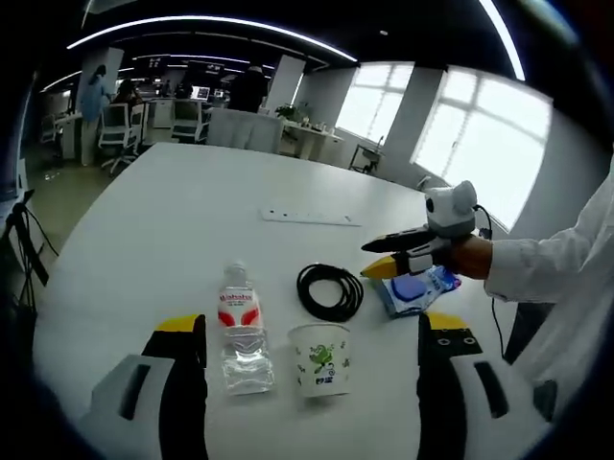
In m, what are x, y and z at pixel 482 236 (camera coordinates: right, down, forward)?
(1.349, 0.068, 1.189)

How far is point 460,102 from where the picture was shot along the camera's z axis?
5.839ft

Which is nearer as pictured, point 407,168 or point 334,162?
point 407,168

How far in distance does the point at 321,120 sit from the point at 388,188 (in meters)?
4.478

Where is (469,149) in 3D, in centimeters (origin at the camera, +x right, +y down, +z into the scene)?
(196.5, -98.4, 181.7)

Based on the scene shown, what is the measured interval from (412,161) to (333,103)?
2923 millimetres

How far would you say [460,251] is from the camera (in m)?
0.232

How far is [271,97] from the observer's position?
472.9cm

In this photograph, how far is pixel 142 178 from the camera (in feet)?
1.363

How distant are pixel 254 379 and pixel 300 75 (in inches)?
251.89

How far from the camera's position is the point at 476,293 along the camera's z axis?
0.471m

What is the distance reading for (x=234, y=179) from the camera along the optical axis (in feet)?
1.910

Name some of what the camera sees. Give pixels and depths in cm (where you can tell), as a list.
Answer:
- coiled cable (329, 291)
- power strip (310, 217): 53.1 cm
- water bottle (241, 331)
- upright paper cup (321, 358): 17.0 cm
- worktop (144, 220): 30.3 cm

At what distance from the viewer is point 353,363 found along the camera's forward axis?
8.87 inches

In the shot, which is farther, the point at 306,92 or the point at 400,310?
the point at 306,92

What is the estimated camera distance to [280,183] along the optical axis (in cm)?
66.2

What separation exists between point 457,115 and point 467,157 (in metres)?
0.641

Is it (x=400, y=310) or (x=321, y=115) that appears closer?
(x=400, y=310)
